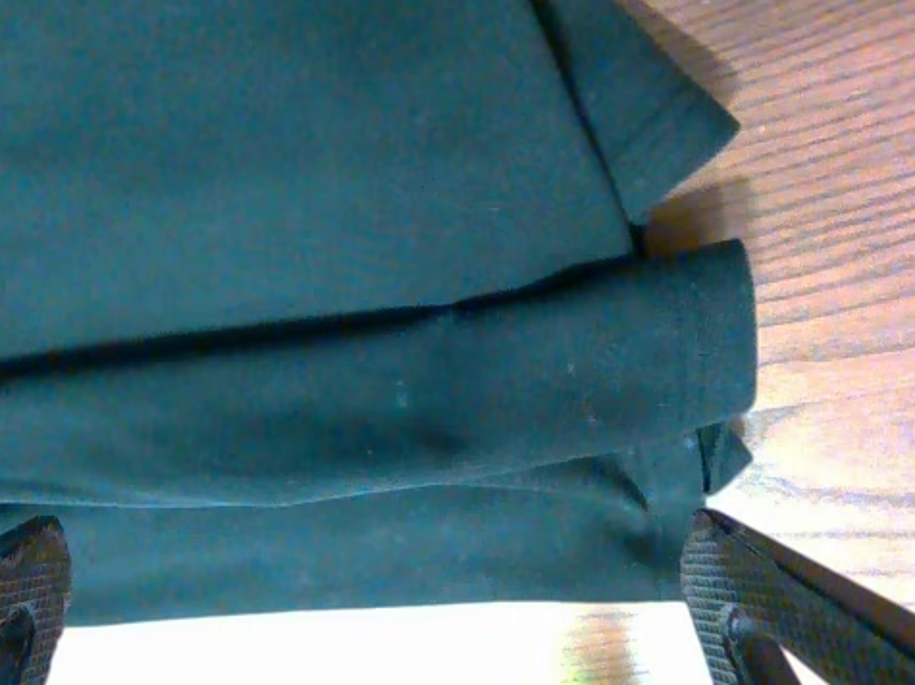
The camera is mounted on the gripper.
Lining up the fingers on the black garment located at (168, 241) means moving them 69 mm left and 12 mm up.
The distance between the camera and the black garment located at (168, 241) comes out to 213 mm.
